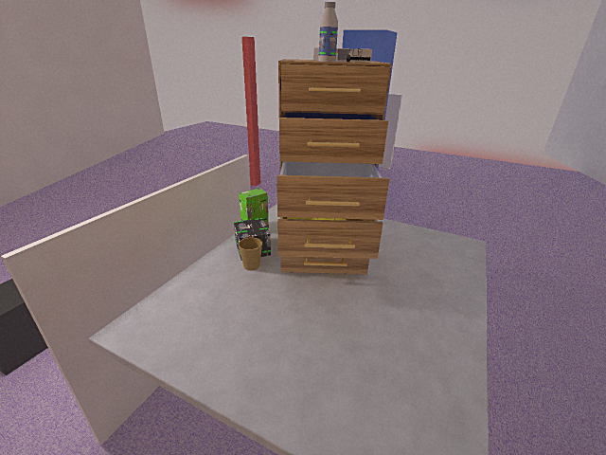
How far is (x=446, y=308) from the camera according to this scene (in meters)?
0.958

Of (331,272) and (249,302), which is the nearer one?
(249,302)

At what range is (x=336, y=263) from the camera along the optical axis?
1028 millimetres

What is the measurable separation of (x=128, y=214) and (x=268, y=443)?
867 millimetres

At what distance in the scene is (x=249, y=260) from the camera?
1072mm

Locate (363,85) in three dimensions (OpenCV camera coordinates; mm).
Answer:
(166, -392, 886)

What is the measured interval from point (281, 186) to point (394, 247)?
609 mm

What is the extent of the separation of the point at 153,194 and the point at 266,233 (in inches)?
17.93

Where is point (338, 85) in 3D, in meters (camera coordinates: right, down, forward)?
(0.098, -0.392, 0.887)

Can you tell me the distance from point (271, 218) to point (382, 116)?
69.0 centimetres

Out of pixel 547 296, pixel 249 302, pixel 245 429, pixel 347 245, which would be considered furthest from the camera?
pixel 547 296

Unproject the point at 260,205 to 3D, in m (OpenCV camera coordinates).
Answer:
(-0.170, -0.090, 1.292)

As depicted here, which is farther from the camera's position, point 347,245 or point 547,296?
point 547,296

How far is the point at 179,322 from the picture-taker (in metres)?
0.885

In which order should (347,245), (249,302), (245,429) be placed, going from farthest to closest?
(249,302), (347,245), (245,429)

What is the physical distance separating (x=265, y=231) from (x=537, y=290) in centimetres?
199.5

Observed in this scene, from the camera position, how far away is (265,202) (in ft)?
4.268

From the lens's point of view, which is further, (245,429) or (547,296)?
(547,296)

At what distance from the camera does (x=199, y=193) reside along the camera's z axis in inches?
55.57

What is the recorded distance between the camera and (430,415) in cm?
67.3

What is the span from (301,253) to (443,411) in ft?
1.665

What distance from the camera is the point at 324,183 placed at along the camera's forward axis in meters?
0.838

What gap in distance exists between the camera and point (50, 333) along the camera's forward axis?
971 mm
